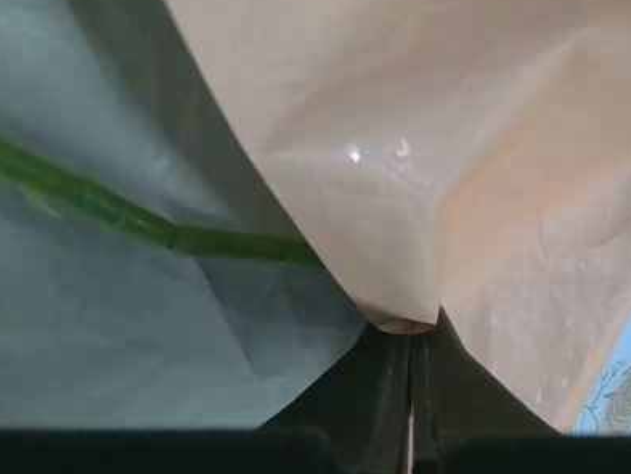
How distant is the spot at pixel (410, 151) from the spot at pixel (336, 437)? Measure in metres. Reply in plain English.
Measured in 3D, the distance from the spot at pixel (336, 437) to the spot at pixel (410, 151) is 0.067 metres.
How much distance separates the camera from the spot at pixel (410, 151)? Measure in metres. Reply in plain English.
The distance from the camera to the spot at pixel (410, 151) is 0.128 metres.
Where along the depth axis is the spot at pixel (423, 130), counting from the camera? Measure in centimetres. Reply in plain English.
The spot at pixel (423, 130) sits 12.9 centimetres from the camera.
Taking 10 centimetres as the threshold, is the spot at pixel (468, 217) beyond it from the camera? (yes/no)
yes
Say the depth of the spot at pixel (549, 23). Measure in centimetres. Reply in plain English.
The spot at pixel (549, 23) has a depth from the camera of 13.3 centimetres.
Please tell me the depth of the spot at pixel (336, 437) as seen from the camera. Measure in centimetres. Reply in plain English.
Along the camera's viewing axis, the spot at pixel (336, 437) is 7.5 centimetres out.
